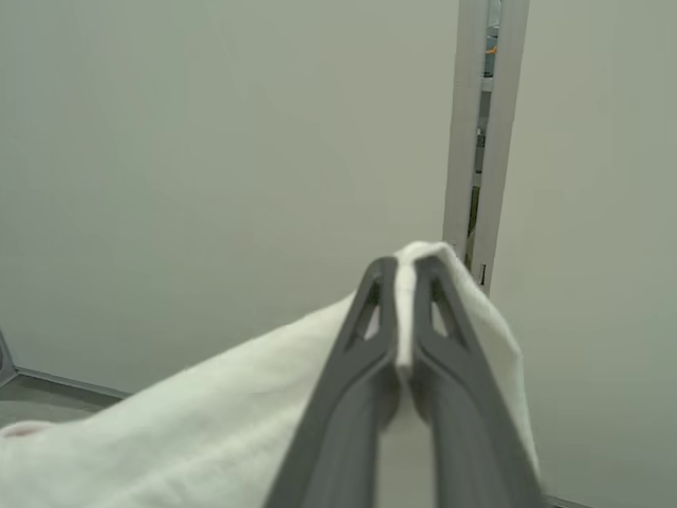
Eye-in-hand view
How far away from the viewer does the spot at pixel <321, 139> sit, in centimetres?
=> 74.6cm
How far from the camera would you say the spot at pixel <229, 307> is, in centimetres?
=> 92.6cm
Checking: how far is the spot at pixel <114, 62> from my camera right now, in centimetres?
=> 78.9cm
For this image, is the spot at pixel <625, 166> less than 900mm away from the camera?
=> yes
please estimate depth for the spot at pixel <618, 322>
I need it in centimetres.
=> 71.9cm
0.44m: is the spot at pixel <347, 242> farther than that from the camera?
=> yes
